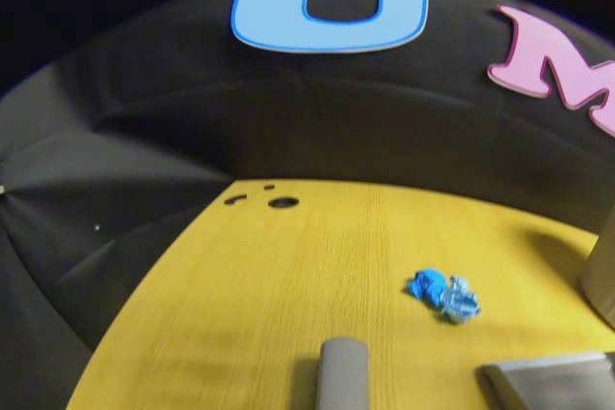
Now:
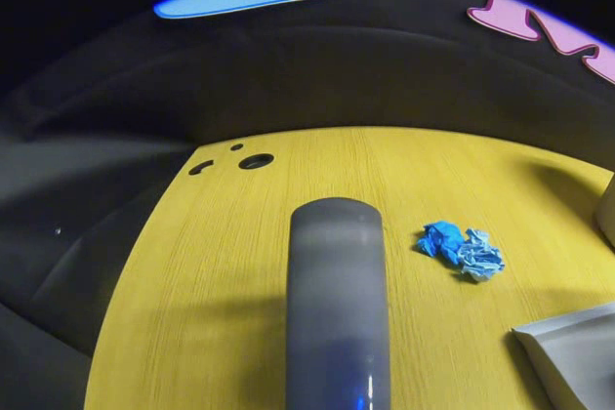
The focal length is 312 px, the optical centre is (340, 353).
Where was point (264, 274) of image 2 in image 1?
[271, 295]
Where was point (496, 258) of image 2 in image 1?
[472, 302]
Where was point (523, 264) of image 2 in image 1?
[501, 313]
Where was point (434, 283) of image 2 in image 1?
[417, 321]
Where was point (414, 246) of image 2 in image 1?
[404, 289]
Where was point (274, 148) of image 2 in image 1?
[301, 194]
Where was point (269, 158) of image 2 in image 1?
[295, 202]
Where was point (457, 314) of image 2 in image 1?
[433, 349]
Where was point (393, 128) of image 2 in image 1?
[408, 190]
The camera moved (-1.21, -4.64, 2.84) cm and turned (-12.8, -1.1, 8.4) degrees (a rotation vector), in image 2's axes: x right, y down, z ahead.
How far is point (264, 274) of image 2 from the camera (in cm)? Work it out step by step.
Match in image 1: (271, 295)
Lens distortion: too large to triangulate
Estimated depth ≈ 27.7 cm
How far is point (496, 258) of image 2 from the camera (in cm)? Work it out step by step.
Match in image 1: (472, 302)
Lens distortion: too large to triangulate
Estimated depth ≈ 25.5 cm
